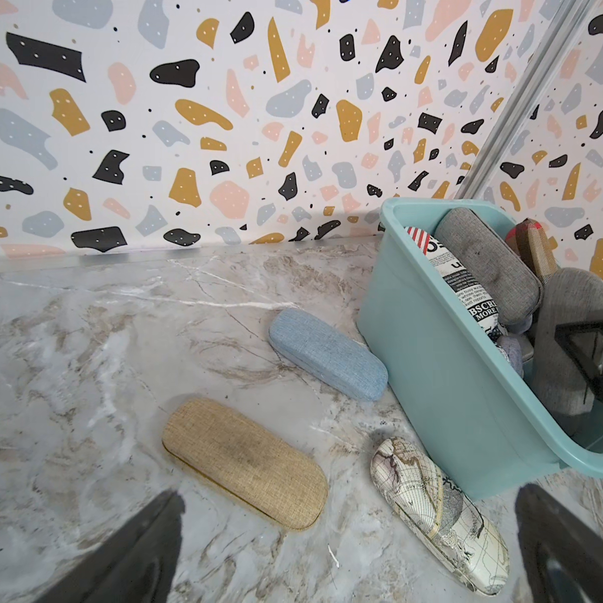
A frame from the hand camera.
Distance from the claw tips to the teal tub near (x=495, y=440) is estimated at 25.6 centimetres.
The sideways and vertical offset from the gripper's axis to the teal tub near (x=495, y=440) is 13.4 centimetres right and 14.6 centimetres down.
